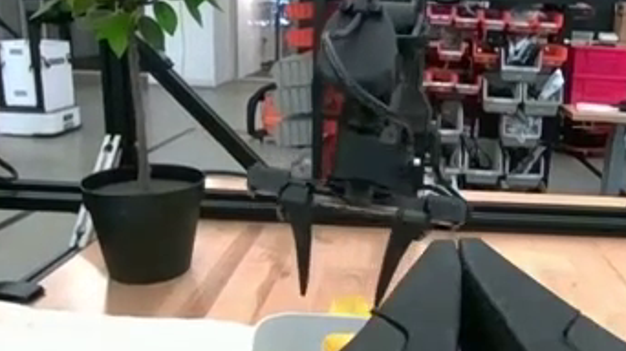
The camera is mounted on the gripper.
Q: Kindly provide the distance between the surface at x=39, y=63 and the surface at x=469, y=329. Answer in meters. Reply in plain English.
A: A string stretched from the surface at x=39, y=63 to the surface at x=469, y=329 would measure 5.205m.
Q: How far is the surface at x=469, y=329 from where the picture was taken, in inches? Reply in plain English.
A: Along the camera's viewing axis, the surface at x=469, y=329 is 3.3in out.
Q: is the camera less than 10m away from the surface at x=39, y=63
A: yes
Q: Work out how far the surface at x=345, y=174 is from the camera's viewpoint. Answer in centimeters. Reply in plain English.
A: The estimated depth of the surface at x=345, y=174 from the camera is 45.0cm.
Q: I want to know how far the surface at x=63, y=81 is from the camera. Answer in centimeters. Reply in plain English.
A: In camera coordinates, the surface at x=63, y=81 has a depth of 493.0cm.
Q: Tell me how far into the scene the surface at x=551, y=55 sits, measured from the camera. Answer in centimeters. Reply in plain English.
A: From the lens, the surface at x=551, y=55 is about 244.3cm away.
